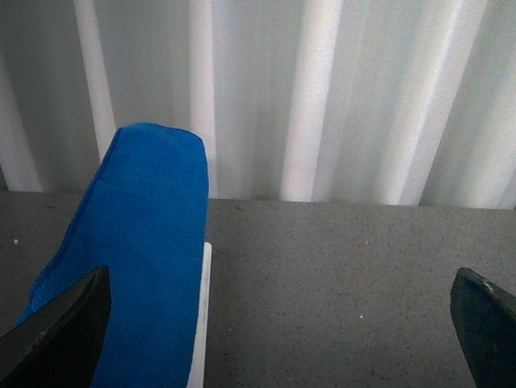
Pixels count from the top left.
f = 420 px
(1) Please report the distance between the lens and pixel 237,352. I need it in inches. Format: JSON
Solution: {"answer_in": 16.6}
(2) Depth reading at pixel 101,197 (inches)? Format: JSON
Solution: {"answer_in": 13.3}
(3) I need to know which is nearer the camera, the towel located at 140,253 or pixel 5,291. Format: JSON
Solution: {"answer": "towel located at 140,253"}
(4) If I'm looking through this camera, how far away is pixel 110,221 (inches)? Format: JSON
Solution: {"answer_in": 12.7}
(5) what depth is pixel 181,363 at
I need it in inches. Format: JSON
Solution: {"answer_in": 10.9}
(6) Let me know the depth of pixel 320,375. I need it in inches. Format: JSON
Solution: {"answer_in": 16.0}
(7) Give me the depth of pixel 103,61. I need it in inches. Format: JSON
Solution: {"answer_in": 20.7}
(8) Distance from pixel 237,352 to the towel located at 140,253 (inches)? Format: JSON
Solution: {"answer_in": 6.8}
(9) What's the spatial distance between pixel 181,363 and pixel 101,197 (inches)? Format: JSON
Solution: {"answer_in": 5.8}
